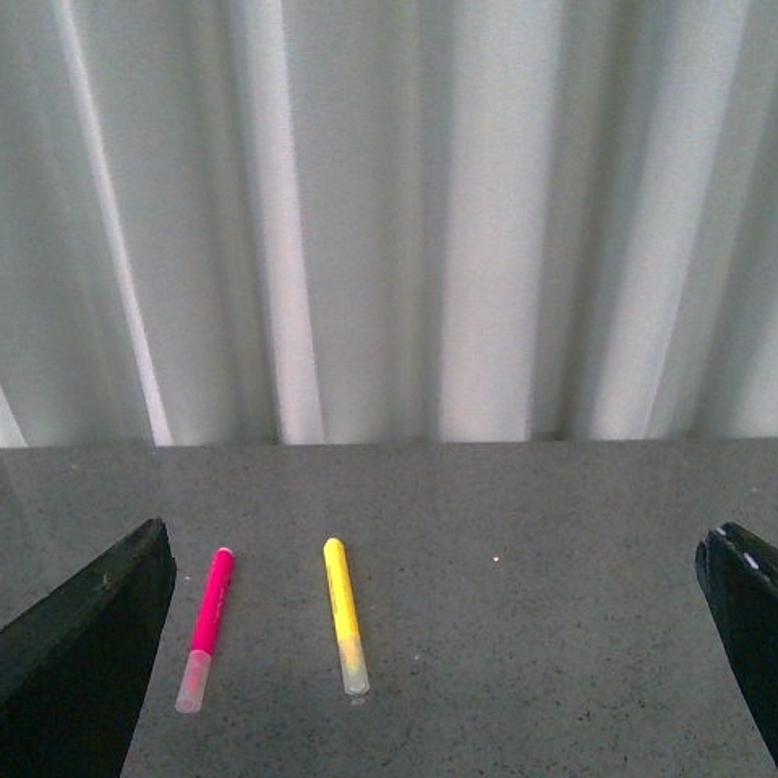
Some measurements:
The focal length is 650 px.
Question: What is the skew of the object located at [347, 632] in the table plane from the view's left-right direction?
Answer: 79°.

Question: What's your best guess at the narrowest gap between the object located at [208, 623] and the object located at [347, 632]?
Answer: 2.8 inches.

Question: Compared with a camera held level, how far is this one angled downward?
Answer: 28°.

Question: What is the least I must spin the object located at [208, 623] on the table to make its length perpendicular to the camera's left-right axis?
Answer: 2°.

